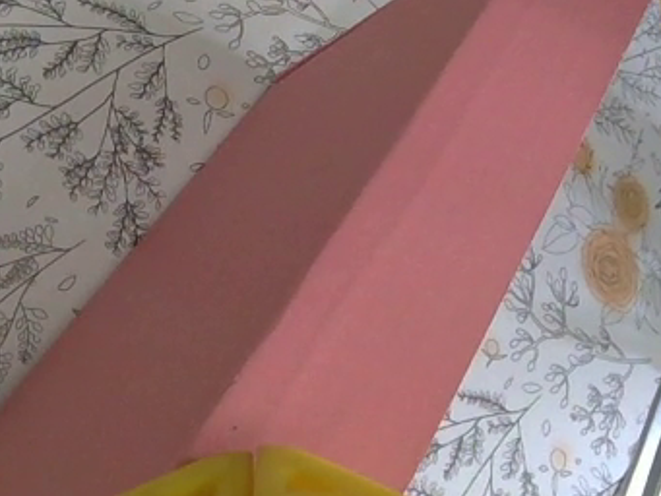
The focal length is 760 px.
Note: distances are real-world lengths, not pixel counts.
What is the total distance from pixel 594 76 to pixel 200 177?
130 mm

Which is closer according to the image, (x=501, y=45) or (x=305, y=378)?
(x=305, y=378)

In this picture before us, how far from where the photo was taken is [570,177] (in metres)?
0.37

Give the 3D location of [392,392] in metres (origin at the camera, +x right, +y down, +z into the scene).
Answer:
(0.009, 0.022, 0.118)

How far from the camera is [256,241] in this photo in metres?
0.15

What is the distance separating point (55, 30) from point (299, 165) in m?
0.12

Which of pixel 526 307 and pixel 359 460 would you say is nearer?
pixel 359 460

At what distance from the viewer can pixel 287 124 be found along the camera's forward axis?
20.3 cm

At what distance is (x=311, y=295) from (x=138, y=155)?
0.15m

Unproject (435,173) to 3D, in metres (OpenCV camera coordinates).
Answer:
(0.018, -0.013, 0.132)

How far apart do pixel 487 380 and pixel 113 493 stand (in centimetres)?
22.5

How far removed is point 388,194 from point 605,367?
0.26 meters

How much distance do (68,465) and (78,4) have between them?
16.8 cm

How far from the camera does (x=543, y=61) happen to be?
0.15 meters

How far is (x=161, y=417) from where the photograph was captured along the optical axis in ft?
0.38

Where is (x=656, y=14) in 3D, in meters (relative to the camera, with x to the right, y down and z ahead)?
(0.182, -0.132, 0.442)

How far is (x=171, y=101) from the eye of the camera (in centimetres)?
25.5

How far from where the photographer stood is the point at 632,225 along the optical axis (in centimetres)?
38.7

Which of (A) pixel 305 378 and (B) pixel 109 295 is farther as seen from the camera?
(B) pixel 109 295

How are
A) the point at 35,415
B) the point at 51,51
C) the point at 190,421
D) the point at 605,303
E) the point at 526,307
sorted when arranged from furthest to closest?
the point at 605,303 > the point at 526,307 > the point at 51,51 > the point at 35,415 > the point at 190,421

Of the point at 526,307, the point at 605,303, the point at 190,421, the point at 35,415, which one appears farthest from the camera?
the point at 605,303

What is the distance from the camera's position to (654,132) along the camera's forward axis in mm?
415

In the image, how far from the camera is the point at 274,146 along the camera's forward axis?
197mm
